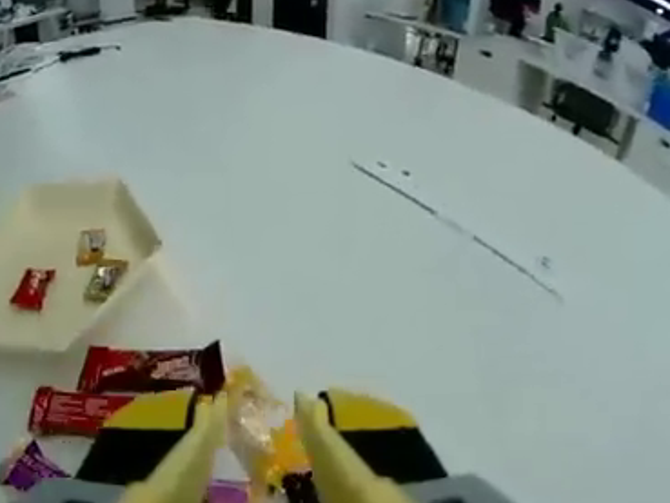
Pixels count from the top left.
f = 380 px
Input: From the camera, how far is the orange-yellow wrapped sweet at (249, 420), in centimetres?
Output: 19.9cm
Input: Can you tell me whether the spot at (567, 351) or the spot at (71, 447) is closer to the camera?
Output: the spot at (71, 447)
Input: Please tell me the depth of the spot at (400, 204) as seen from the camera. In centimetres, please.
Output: 41.6cm
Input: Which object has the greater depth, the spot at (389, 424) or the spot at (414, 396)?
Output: the spot at (414, 396)
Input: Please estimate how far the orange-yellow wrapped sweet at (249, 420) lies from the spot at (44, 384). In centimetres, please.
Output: 14.5cm
